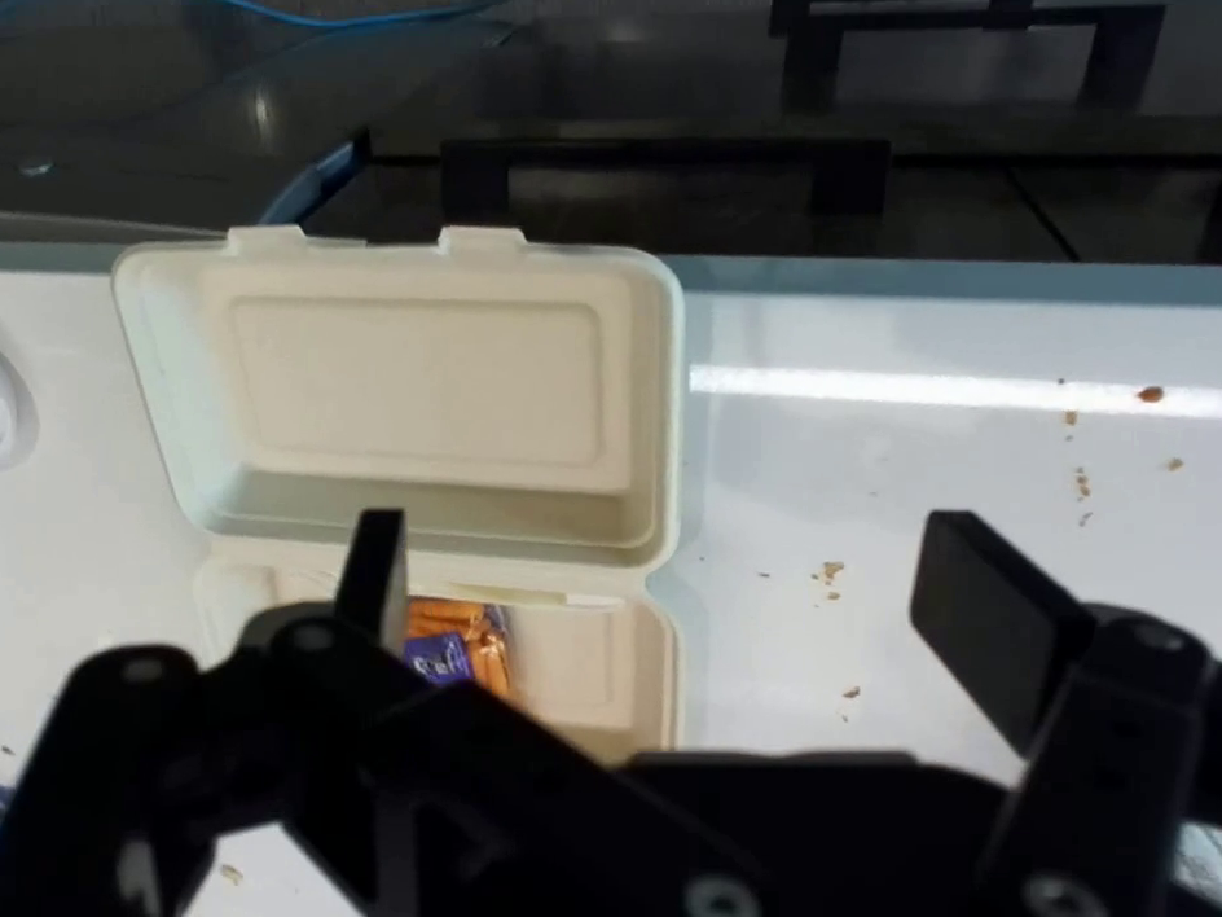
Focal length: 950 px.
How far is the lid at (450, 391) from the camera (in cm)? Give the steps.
Physical size ≈ 22.9 cm
Edge pixels: (139, 372), (679, 405)
Size in pixels = √((679 - 139)² + (405 - 372)²) = 541 px
Distance = focal length · physical size / size in pixels = 950 · 22.9 / 541 = 40.2 cm
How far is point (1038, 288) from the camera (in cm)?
34.9
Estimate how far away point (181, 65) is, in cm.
84.1
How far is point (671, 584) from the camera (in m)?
0.45
